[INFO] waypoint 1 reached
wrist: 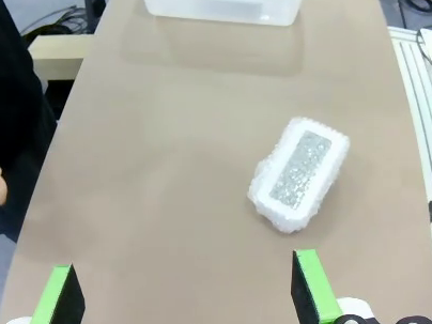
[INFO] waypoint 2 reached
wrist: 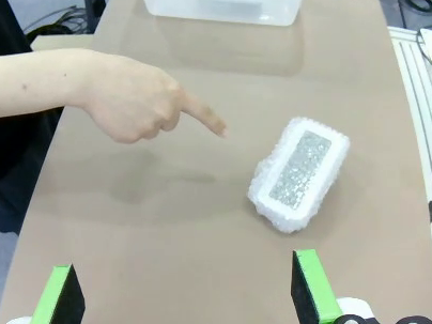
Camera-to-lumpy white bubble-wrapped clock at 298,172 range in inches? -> 19.5
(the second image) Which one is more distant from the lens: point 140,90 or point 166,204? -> point 166,204
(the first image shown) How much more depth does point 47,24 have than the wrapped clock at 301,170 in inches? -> 60.9
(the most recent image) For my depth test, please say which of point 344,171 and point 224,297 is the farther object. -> point 344,171
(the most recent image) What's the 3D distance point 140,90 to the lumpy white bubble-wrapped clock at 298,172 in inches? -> 9.2
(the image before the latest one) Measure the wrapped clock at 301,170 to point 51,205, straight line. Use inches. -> 13.9
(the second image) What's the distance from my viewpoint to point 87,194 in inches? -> 21.1
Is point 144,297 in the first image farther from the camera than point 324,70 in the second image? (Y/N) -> N
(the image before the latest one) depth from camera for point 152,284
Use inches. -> 18.7
